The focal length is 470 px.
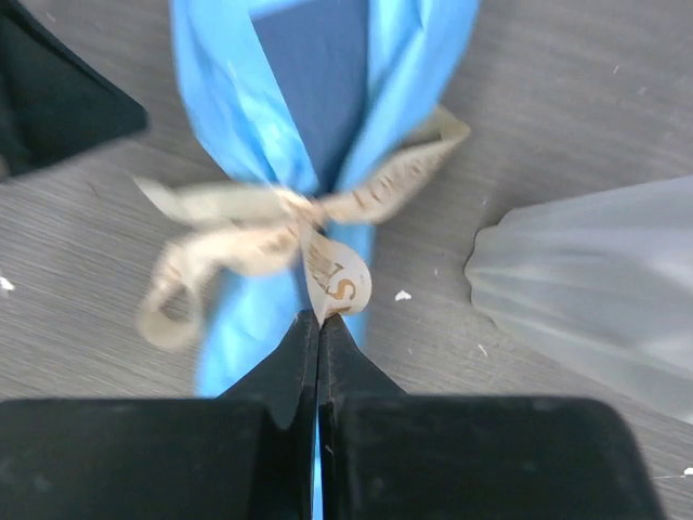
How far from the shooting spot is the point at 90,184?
1.033 ft

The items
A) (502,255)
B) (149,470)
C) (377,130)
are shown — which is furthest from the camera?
(502,255)

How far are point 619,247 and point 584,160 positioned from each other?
194 mm

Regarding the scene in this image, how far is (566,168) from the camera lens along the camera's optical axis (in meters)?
0.311

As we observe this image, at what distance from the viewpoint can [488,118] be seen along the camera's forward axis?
31.1cm

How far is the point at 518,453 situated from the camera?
3.2 cm

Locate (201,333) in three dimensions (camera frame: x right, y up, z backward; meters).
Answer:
(-0.099, -0.050, -0.317)

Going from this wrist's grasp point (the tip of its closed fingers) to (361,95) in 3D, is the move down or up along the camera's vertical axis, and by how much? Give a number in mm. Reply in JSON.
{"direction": "up", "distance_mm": 97}

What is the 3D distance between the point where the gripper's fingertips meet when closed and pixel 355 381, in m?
0.062

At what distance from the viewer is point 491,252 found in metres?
0.266

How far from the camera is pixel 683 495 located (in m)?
0.317

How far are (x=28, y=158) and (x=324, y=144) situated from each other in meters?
0.125

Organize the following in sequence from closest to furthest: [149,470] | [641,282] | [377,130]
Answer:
1. [149,470]
2. [641,282]
3. [377,130]

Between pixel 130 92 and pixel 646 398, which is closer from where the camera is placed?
pixel 646 398

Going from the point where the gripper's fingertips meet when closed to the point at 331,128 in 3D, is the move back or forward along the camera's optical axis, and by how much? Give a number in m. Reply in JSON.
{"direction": "forward", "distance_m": 0.073}

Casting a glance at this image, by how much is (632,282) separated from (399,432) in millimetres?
125

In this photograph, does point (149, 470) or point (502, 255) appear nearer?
point (149, 470)

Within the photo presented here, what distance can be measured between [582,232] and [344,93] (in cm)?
12.0

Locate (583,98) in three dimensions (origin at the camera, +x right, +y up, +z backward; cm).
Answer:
(15.3, 10.5, -31.0)

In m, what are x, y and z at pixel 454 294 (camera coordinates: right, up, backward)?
(0.071, -0.023, -0.315)

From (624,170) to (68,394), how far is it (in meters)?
0.407

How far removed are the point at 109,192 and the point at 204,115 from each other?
10.5cm

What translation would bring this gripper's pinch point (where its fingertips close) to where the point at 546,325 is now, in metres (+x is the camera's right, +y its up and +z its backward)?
(0.090, -0.007, -0.044)

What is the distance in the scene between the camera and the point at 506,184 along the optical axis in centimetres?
31.2

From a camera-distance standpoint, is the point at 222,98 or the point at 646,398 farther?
the point at 222,98

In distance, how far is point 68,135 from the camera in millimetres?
204

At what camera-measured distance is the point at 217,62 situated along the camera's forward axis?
24.6 cm
